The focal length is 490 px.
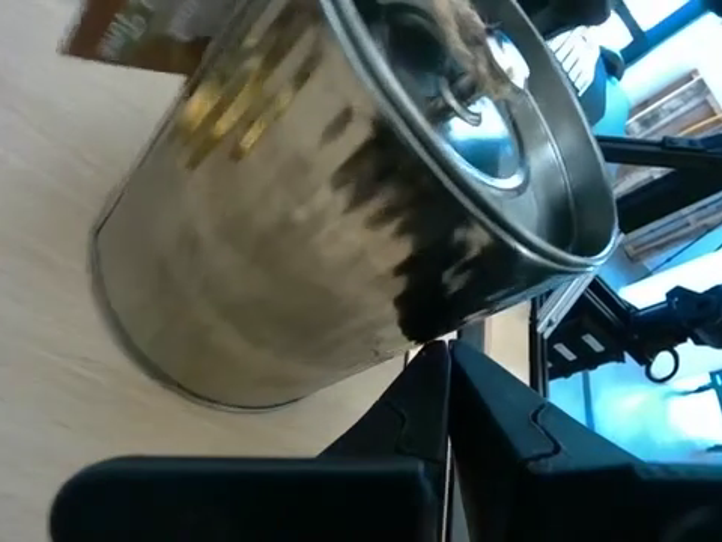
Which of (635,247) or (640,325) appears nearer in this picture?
(640,325)

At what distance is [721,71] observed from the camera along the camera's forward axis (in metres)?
2.721

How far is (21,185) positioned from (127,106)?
0.133 feet

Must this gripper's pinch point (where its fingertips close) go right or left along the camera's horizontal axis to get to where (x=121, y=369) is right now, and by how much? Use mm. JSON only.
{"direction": "left", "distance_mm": 72}

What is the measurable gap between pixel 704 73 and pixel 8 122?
11.855ft

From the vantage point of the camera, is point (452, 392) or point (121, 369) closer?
point (452, 392)

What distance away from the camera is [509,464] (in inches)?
2.39

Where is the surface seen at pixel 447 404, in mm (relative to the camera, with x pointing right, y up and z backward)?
(14, -21, -75)

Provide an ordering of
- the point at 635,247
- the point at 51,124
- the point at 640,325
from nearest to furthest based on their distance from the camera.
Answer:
the point at 51,124 → the point at 640,325 → the point at 635,247

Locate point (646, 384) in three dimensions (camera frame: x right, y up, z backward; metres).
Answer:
(1.826, -0.728, -2.962)

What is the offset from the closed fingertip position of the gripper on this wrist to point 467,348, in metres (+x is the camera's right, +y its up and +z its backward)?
(0.003, 0.004, 0.010)

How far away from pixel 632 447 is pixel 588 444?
295.4 cm

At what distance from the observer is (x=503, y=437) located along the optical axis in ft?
0.206

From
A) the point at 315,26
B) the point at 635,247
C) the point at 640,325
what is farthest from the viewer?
the point at 635,247

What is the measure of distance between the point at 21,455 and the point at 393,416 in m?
0.074

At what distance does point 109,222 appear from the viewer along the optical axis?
11.7 cm

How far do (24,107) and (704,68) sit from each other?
3.607 m

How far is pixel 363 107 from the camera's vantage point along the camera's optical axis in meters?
0.070

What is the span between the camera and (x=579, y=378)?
2.417 metres

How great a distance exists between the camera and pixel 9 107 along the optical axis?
121mm

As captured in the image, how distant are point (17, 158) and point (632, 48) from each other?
373.5 centimetres

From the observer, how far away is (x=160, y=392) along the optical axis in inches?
4.52

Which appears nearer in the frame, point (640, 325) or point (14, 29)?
point (14, 29)

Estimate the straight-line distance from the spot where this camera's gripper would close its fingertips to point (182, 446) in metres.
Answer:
0.062

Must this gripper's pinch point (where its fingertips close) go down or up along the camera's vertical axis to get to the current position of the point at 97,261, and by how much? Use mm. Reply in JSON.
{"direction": "up", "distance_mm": 23}

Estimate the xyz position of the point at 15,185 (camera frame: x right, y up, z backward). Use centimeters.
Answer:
(-7.7, 1.9, -11.4)

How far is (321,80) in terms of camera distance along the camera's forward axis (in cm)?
7.0
